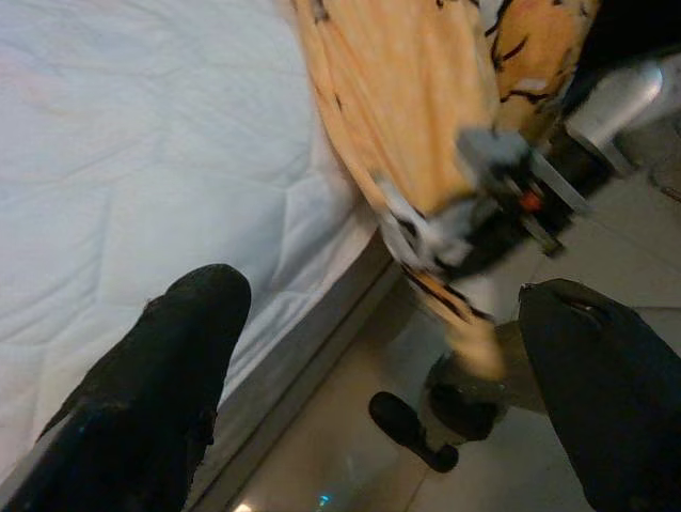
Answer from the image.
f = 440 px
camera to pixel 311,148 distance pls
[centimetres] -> about 33.5cm
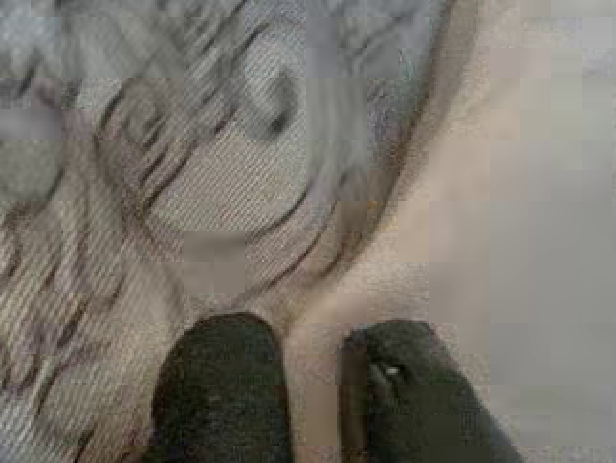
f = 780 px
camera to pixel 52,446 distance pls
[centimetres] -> about 8.7cm
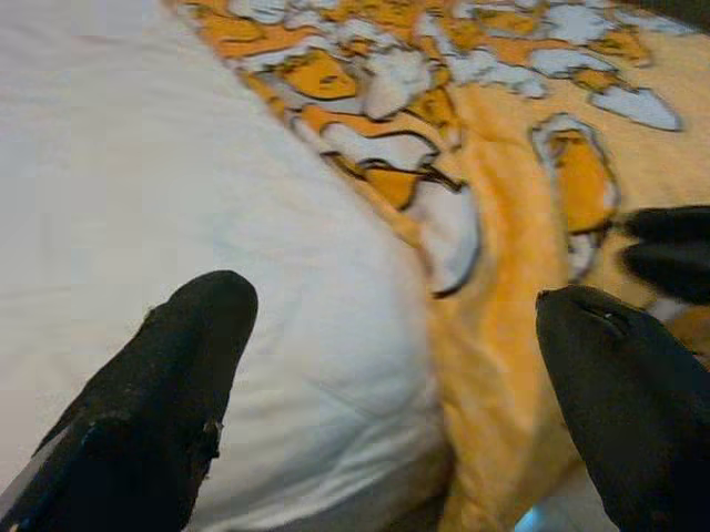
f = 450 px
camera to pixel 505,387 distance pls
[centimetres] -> about 33.9cm
